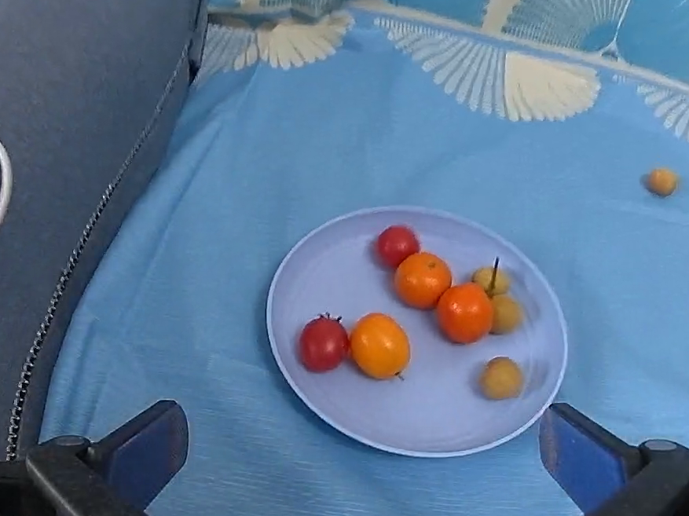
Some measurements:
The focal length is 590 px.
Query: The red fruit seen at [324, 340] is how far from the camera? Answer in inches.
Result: approx. 13.5 in
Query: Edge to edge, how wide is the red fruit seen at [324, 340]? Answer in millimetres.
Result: approx. 32 mm
